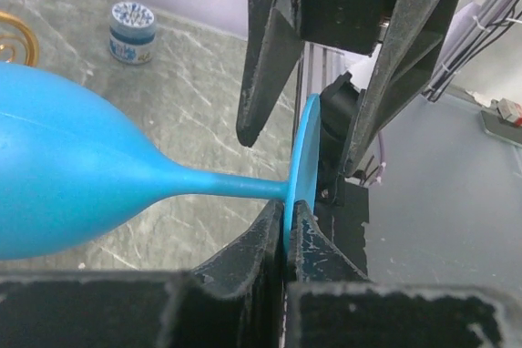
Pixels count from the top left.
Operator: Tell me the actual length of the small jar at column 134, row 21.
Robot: Maybe 3.6 inches.
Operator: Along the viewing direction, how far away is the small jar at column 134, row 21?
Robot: Roughly 22.6 inches.
